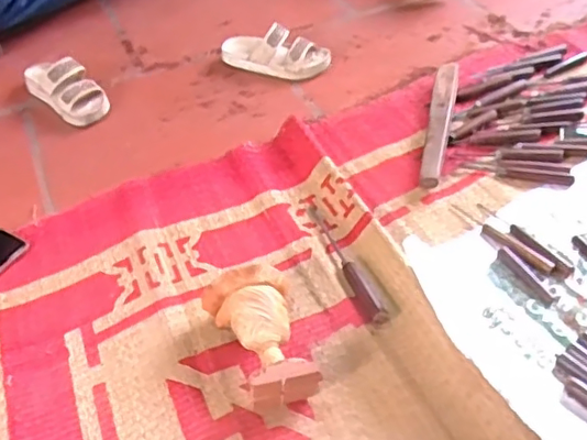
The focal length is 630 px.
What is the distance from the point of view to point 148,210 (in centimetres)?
100.5

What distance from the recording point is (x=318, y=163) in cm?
101.3

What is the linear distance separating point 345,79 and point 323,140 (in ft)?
0.577

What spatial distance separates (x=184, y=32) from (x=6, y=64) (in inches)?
14.69

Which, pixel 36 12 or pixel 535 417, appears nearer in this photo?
pixel 535 417

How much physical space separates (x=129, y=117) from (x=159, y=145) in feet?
0.320

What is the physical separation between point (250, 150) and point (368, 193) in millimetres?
217

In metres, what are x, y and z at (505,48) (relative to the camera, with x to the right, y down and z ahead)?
(0.423, -0.342, 1.254)

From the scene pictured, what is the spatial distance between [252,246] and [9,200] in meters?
0.477

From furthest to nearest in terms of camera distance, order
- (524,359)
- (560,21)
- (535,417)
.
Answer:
(560,21), (524,359), (535,417)

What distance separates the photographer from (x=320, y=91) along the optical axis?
119.8 cm

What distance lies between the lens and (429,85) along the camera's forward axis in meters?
1.173

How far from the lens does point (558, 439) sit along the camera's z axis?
67.1cm

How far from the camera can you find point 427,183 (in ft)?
3.253

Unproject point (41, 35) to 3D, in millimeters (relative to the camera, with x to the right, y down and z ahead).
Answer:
(-531, -388, 1322)

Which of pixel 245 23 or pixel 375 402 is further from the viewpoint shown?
pixel 245 23

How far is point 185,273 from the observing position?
0.919 m

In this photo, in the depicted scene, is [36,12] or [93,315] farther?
[36,12]

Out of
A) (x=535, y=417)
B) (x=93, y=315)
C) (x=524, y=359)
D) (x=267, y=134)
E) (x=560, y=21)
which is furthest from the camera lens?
(x=560, y=21)

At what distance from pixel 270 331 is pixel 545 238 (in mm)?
429

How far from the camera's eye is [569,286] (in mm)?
856

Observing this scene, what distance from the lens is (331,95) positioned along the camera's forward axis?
118.8cm

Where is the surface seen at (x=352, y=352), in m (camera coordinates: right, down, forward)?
(0.076, 0.170, 0.807)
